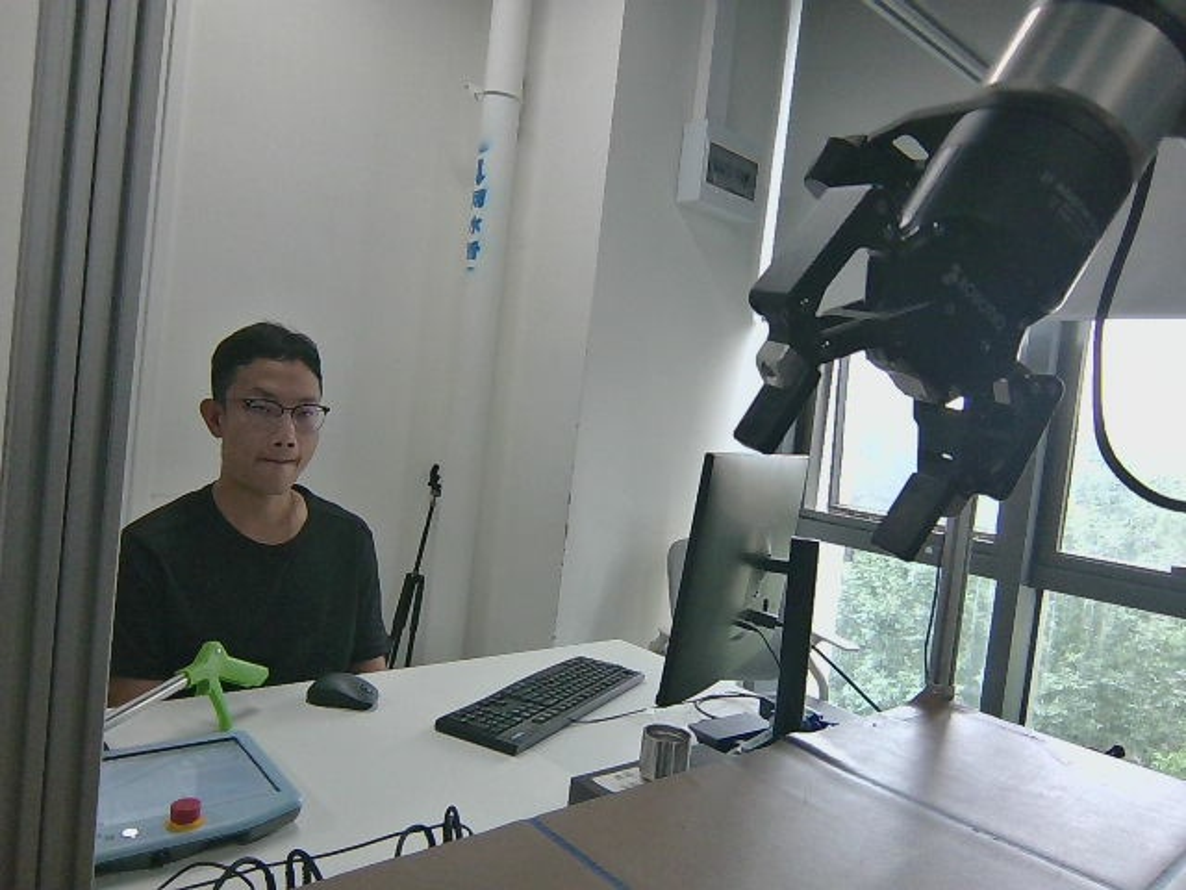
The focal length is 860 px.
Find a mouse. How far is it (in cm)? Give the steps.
Pixel: (336, 690)
Endpoints: (310, 687), (377, 693)
Span in the image = √((377 − 310)² + (693 − 687)²) = 67 px
True span ≈ 9.8 cm
Distance from the camera = focal length × true span ÷ span in the image = 860 × 9.8 ÷ 67 = 125.8 cm
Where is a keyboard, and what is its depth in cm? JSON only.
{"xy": [508, 722], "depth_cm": 126.6}
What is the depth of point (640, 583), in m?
2.712
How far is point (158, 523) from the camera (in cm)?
136.2
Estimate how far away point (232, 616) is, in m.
1.362
